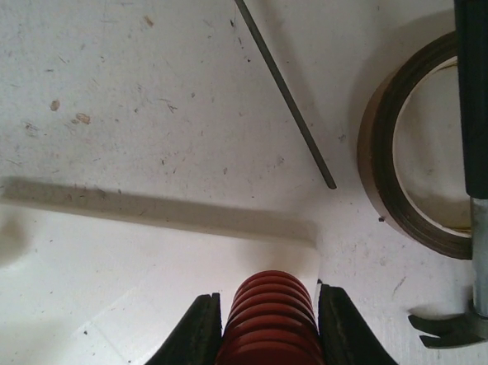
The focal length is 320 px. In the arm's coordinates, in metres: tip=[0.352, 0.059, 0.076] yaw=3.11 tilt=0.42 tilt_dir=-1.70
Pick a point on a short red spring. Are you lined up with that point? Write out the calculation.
Short red spring: pixel (270, 354)
Where the gripper would land: (265, 306)
Error right in the image: about 0.001 m
Error up in the image: about -0.004 m
Image right, in the arm's axes = (cos(yaw), sin(yaw)) = (cos(3.11), sin(3.11)) = (-1.000, 0.032)
Image up, in the arm's axes = (-sin(yaw), cos(yaw)) = (-0.032, -1.000)
Move = error right * image right + error up * image up = 0.001 * (-1.000, 0.032) + (-0.004) * (-0.032, -1.000) = (-0.001, 0.004) m
Target = tip + move = (0.352, 0.059) + (-0.001, 0.004) = (0.351, 0.063) m
Length of the move = sqrt((-0.001)^2 + 0.004^2) = 0.004 m
Lined up (within 0.02 m)? 0.004 < 0.02, so yes
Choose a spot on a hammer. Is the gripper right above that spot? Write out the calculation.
Hammer: pixel (485, 22)
Where the gripper would land: (265, 306)
Error right in the image: about 0.058 m
Error up in the image: about 0.079 m
Image right, in the arm's axes = (cos(yaw), sin(yaw)) = (cos(3.11), sin(3.11)) = (-1.000, 0.032)
Image up, in the arm's axes = (-sin(yaw), cos(yaw)) = (-0.032, -1.000)
Move = error right * image right + error up * image up = 0.058 * (-1.000, 0.032) + 0.079 * (-0.032, -1.000) = (-0.061, -0.077) m
Target = tip + move = (0.352, 0.059) + (-0.061, -0.077) = (0.291, -0.018) m
Length of the move = sqrt((-0.061)^2 + (-0.077)^2) = 0.098 m
Lined up (within 0.02 m)? 0.098 >= 0.02, so no
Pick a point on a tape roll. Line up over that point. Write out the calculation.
Tape roll: pixel (390, 199)
Where the gripper would land: (265, 306)
Error right in the image: about 0.056 m
Error up in the image: about 0.029 m
Image right, in the arm's axes = (cos(yaw), sin(yaw)) = (cos(3.11), sin(3.11)) = (-1.000, 0.032)
Image up, in the arm's axes = (-sin(yaw), cos(yaw)) = (-0.032, -1.000)
Move = error right * image right + error up * image up = 0.056 * (-1.000, 0.032) + 0.029 * (-0.032, -1.000) = (-0.057, -0.027) m
Target = tip + move = (0.352, 0.059) + (-0.057, -0.027) = (0.295, 0.032) m
Length of the move = sqrt((-0.057)^2 + (-0.027)^2) = 0.063 m
Lined up before the move (within 0.02 m)? 0.063 >= 0.02, so no
